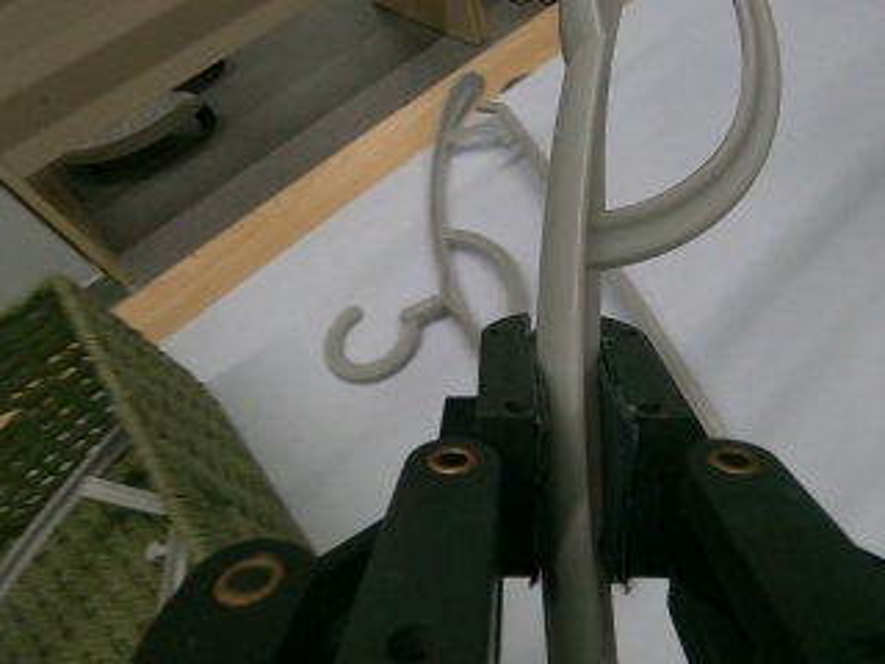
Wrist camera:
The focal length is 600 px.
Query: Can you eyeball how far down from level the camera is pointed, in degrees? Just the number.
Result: 51
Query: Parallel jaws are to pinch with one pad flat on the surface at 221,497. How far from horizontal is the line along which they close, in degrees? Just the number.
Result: 2
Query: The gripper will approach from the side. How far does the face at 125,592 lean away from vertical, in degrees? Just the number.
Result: 89
